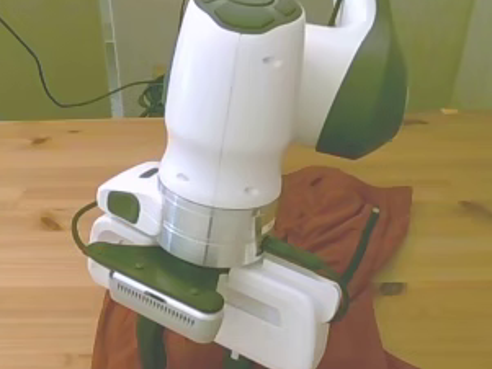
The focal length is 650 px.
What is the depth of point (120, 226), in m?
0.490
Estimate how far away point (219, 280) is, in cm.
46.8
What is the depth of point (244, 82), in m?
0.386
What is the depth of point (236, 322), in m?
0.468
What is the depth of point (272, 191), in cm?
43.4
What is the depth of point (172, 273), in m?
0.489
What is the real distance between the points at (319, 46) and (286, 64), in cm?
9.3
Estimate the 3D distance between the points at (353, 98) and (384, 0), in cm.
11.0
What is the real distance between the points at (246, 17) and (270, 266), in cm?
17.4
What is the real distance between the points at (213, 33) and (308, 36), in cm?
12.0
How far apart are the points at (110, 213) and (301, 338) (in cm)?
16.8
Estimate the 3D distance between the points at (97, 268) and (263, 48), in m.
0.244
